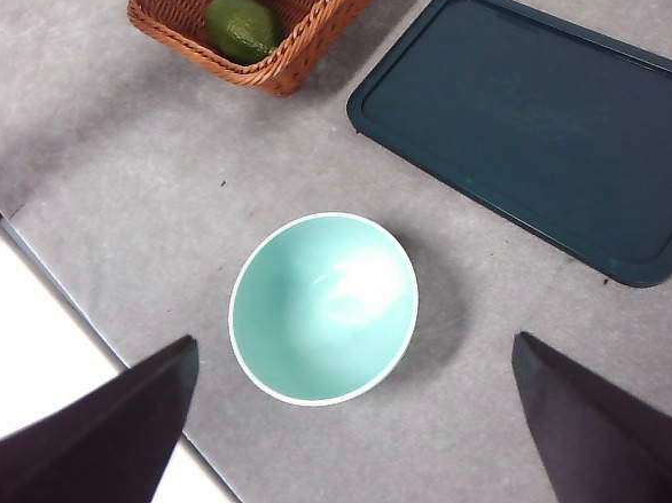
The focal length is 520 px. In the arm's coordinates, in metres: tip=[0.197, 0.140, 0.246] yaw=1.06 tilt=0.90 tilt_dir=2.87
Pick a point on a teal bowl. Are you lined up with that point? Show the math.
Teal bowl: pixel (325, 301)
Spot straight below the gripper: (460, 446)
Error right in the picture ≈ -0.087 m
Error up in the picture ≈ 0.097 m
Picture right, in the arm's axes = (cos(yaw), sin(yaw)) = (cos(1.06), sin(1.06)) = (0.489, 0.872)
Picture up, in the arm's axes = (-sin(yaw), cos(yaw)) = (-0.872, 0.489)
Move = error right * picture right + error up * picture up = -0.087 * (0.489, 0.872) + 0.097 * (-0.872, 0.489) = (-0.127, -0.028) m
Target = tip + move = (0.197, 0.140) + (-0.127, -0.028) = (0.070, 0.112) m
Distance to move = sqrt((-0.127)^2 + (-0.028)^2) = 0.130 m
Lined up (within 0.02 m)? 0.130 >= 0.02, so no
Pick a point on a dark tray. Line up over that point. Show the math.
Dark tray: pixel (573, 131)
Spot straight below the gripper: (460, 446)
Error right in the picture ≈ 0.101 m
Error up in the picture ≈ 0.208 m
Picture right, in the arm's axes = (cos(yaw), sin(yaw)) = (cos(1.06), sin(1.06)) = (0.489, 0.872)
Picture up, in the arm's axes = (-sin(yaw), cos(yaw)) = (-0.872, 0.489)
Move = error right * picture right + error up * picture up = 0.101 * (0.489, 0.872) + 0.208 * (-0.872, 0.489) = (-0.132, 0.190) m
Target = tip + move = (0.197, 0.140) + (-0.132, 0.190) = (0.065, 0.330) m
Distance to move = sqrt((-0.132)^2 + 0.190^2) = 0.231 m
Lined up before the move (within 0.02 m)? 0.231 >= 0.02, so no
